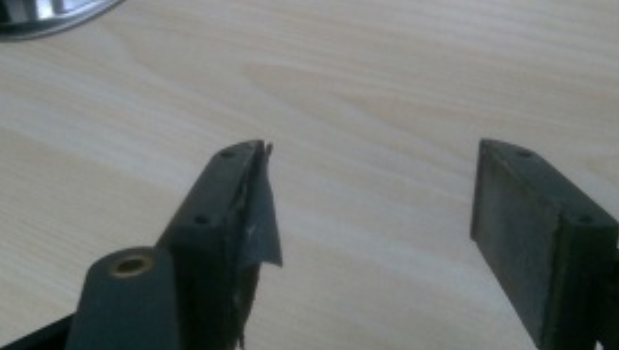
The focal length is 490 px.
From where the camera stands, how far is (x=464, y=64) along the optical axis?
0.679 ft

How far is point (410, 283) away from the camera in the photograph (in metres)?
0.17

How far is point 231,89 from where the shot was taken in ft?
0.73

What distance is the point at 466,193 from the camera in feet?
0.60

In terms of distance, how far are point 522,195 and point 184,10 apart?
213 millimetres

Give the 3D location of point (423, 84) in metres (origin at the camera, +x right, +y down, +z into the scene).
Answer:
(0.049, -0.039, 0.206)

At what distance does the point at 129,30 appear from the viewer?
9.77 inches

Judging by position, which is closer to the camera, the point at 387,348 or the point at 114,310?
the point at 114,310

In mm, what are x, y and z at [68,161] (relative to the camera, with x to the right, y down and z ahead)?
(-107, -6, 222)

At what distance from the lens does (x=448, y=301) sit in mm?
170

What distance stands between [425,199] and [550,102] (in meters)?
0.07

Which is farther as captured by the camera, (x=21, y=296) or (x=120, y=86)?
(x=120, y=86)

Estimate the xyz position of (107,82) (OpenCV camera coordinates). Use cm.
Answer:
(-9.7, -4.5, 23.7)

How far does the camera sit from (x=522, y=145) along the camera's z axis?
0.19 m

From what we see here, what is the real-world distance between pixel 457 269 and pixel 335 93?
0.09 metres

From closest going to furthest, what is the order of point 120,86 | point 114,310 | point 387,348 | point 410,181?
point 114,310, point 387,348, point 410,181, point 120,86

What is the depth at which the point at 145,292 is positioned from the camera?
63mm

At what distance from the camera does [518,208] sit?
8.3 cm

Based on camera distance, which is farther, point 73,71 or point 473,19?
point 73,71

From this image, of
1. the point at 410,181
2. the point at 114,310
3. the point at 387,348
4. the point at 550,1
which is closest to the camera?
the point at 114,310

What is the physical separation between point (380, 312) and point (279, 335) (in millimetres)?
36

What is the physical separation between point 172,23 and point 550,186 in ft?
0.70
